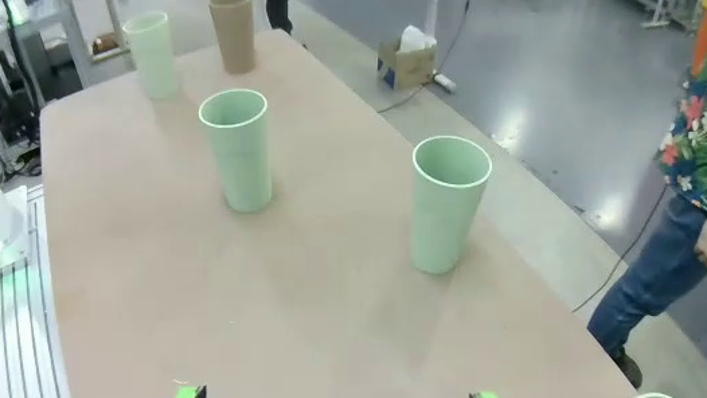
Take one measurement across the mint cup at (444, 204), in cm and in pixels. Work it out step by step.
True span ≈ 7.1 cm
Edges: (414, 204), (477, 206)
Apparent span = √((477 − 414)² + (206 − 204)²) = 63 px
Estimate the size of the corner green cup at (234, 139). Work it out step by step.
True span ≈ 17.0 cm
Edges: (232, 90), (238, 210)
Apparent span = √((238 − 232)² + (210 − 90)²) = 120 px
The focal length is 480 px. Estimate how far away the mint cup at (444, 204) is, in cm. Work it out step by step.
Distance = focal length × true span / apparent span = 480 × 7.1 / 63 = 54.1 cm
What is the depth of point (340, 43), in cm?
291.0
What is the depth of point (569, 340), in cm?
52.4
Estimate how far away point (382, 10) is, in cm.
323.8
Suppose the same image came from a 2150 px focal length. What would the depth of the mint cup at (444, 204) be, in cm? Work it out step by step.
Distance = focal length × true span / apparent span = 2150 × 7.1 / 63 = 242.3 cm
